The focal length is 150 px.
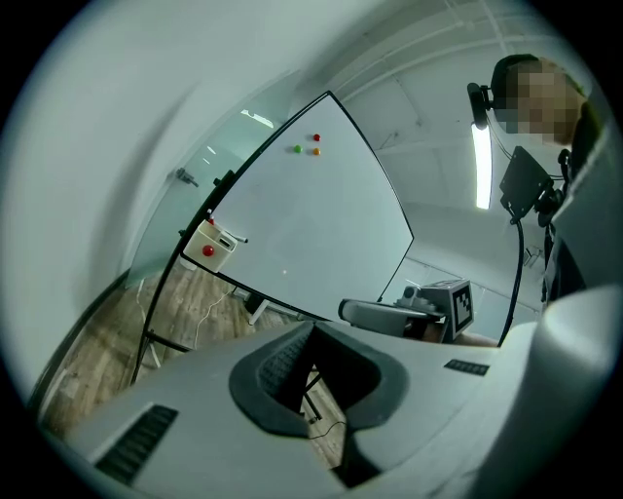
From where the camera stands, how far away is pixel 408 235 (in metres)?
1.01

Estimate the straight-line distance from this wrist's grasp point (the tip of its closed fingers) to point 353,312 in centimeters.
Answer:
6.0

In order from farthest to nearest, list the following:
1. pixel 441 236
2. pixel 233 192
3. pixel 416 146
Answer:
pixel 441 236 → pixel 416 146 → pixel 233 192

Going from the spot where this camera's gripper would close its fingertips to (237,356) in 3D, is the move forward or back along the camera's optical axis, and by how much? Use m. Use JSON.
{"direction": "back", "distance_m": 0.052}

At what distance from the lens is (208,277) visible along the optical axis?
1836mm

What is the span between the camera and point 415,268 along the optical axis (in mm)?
2867

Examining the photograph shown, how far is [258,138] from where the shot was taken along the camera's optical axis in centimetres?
131.3

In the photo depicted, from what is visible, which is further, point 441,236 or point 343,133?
point 441,236

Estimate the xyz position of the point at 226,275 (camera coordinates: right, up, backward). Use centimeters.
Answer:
(-30.4, -10.0, -48.9)

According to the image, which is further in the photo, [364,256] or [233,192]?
[364,256]

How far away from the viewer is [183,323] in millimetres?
923

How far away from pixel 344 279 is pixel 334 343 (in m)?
0.72

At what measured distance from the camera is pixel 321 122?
0.50 metres

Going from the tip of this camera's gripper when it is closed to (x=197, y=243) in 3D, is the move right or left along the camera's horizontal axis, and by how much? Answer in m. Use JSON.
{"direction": "left", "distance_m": 0.309}

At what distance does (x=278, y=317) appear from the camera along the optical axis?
2.24 m

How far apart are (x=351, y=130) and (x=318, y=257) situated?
2.065 ft

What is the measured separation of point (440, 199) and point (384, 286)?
10.070 ft

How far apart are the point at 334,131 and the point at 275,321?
2330mm

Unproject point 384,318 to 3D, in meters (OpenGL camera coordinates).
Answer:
(0.083, -0.078, -0.143)

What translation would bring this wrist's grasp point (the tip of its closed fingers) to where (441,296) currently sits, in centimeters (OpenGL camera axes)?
(15.8, -0.8, -3.3)

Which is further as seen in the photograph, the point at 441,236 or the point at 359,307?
the point at 441,236

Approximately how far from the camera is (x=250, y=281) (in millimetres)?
538

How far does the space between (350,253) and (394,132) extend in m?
2.70

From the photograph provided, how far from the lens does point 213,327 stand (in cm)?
116.0

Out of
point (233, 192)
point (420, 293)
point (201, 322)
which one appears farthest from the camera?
point (201, 322)

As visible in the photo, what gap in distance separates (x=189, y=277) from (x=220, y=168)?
1335mm

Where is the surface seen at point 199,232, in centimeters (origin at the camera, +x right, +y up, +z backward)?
(-29.3, 4.1, -33.5)
